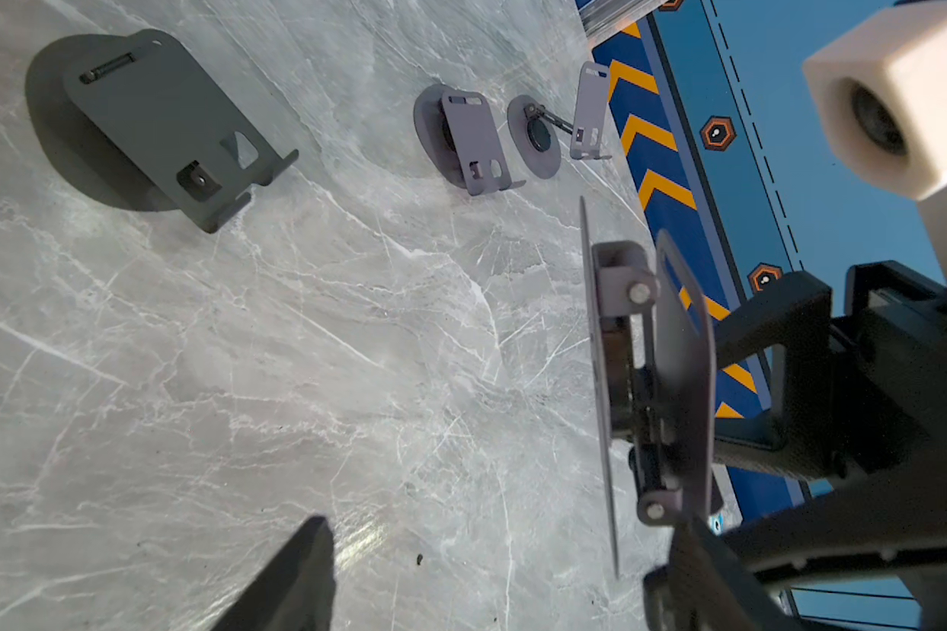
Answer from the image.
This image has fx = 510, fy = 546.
Camera frame vertical offset sign from the tool axis for the dark grey folded stand at pixel column 145, row 120:
up
the dark grey folded stand at pixel column 145, row 120 side relative to gripper (left/right):
left
fingertips to the folded grey-purple stand at pixel column 471, row 143 along approach axis:
0.332m
